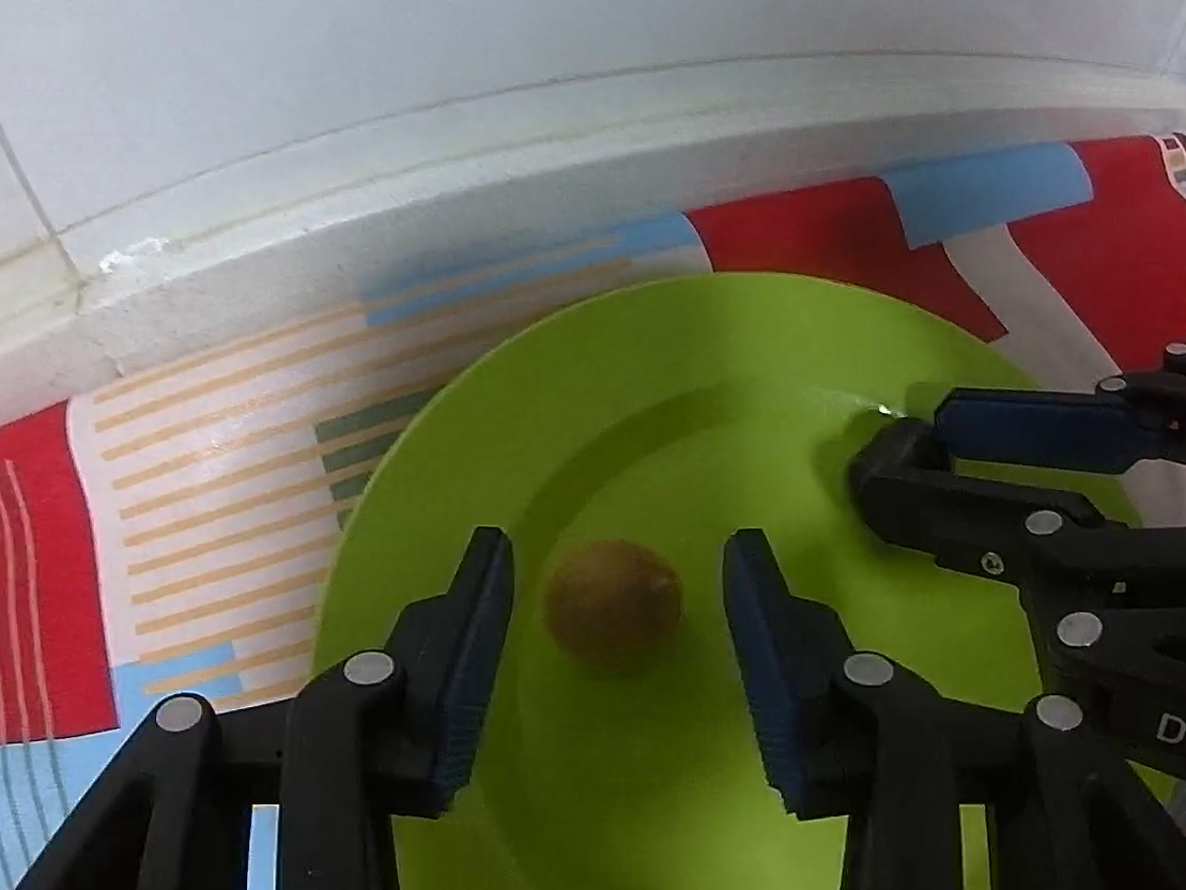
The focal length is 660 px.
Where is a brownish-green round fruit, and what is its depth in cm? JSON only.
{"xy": [611, 601], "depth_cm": 12.3}
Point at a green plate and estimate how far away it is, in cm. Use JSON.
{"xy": [616, 881], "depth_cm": 10.7}
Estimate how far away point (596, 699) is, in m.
0.132
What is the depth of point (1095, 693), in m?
0.068
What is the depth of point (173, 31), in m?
0.112
